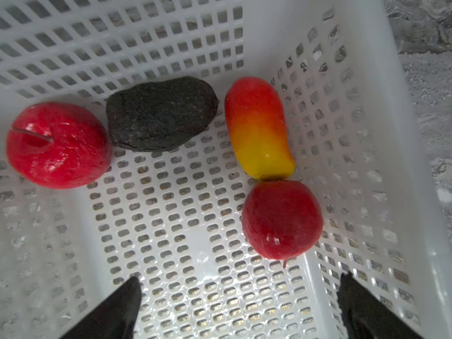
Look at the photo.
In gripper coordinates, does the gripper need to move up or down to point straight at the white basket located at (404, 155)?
Up

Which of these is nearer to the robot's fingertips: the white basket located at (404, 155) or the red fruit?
The white basket

